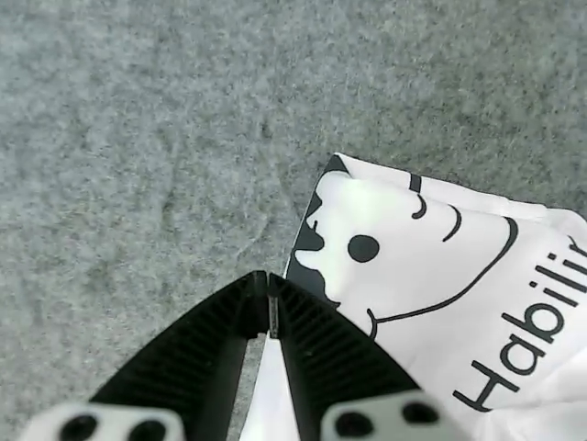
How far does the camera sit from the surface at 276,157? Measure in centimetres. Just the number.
16.2
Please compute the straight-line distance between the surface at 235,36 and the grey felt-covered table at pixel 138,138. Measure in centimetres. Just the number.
5.2
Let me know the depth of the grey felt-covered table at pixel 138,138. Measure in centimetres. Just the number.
15.8
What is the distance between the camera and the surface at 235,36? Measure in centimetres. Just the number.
15.4
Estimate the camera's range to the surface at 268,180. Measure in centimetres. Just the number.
16.4
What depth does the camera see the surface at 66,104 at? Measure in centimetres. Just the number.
15.4
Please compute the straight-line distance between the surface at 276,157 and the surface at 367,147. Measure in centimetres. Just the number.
3.5
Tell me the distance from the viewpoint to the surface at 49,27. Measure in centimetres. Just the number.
14.9
